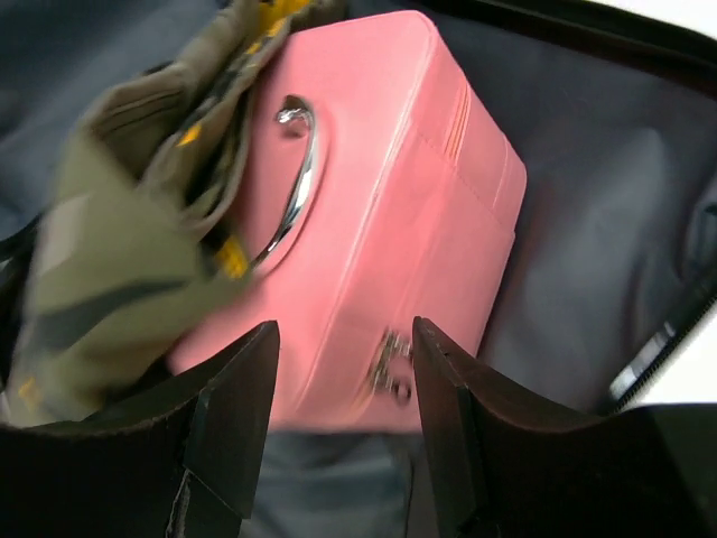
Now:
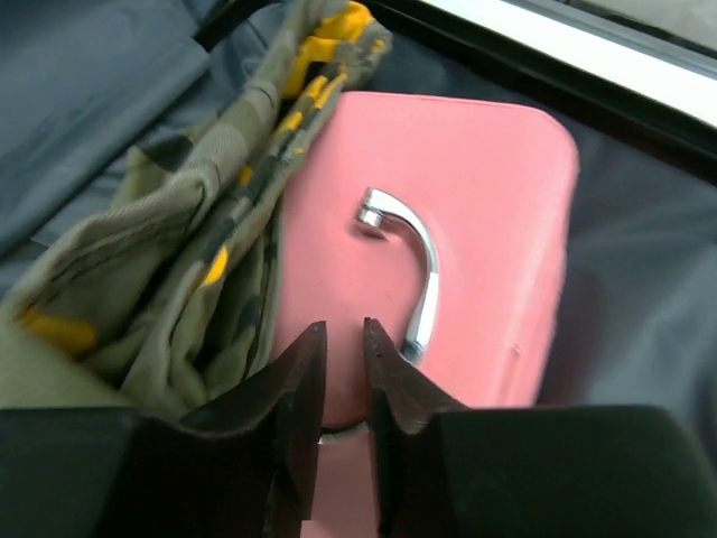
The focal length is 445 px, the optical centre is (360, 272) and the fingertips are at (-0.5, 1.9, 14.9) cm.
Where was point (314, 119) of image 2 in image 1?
[265, 45]
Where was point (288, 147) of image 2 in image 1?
[245, 64]
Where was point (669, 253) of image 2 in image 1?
[612, 145]
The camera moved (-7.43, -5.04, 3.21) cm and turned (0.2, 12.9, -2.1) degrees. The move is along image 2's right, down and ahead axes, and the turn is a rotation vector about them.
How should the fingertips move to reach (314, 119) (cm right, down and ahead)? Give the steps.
Match in image 1: (265, 45)
Lens distortion: small
With the camera's turn undone = (265, 45) rotated by (-0.2, -12.9, 2.1) degrees = (163, 24)
Parallax in x = 163 - 314 = -151 px
Pixels from centre = 163 - 360 = -197 px
Depth = (focal length * move right - pixels from centre * move ahead) / parallax = (445 * (-7.43) - (-197) * 3.21) / (-151) = (-3306.35 - (-632.37)) / (-151) = -2673.98 / (-151) = 17.7 cm
Right of the camera = (x - centre x) * depth / focal length = (314 - 360) * 17.7 / 445 = -1.8 cm
Down from the camera = (y - centre y) * depth / focal length = (119 - 272) * 17.7 / 445 = -6.1 cm
Offset = (right, down, depth) - fingertips = (-1.8, -6.1, 17.7) - (-0.5, 1.9, 14.9) = (-1.3, -8.0, 2.8) cm
Between the fingers? no
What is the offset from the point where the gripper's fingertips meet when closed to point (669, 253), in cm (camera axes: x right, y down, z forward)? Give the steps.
Match in image 1: (612, 145)
Lens distortion: small
With the camera's turn undone = (612, 145) rotated by (-0.2, -12.9, 2.1) degrees = (497, 165)
Parallax in x = 497 - 669 = -172 px
Pixels from centre = 497 - 360 = 137 px
Depth = (focal length * move right - pixels from centre * move ahead) / parallax = (445 * (-7.43) - 137 * 3.21) / (-172) = (-3306.35 - 439.77) / (-172) = -3746.12 / (-172) = 21.8 cm
Right of the camera ≈ 15.4 cm
Down from the camera ≈ -0.9 cm
Offset = (right, down, depth) - fingertips = (15.4, -0.9, 21.8) - (-0.5, 1.9, 14.9) = (15.9, -2.8, 6.9) cm
Between the fingers? no
